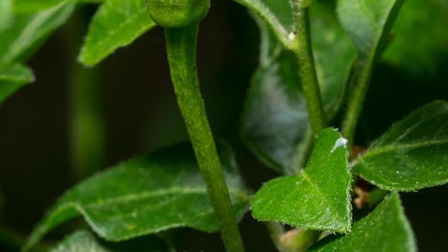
Could you work out the distance between the curved stem at <201, 131> and the serrated green leaf at <144, 197> (meters)?
0.020
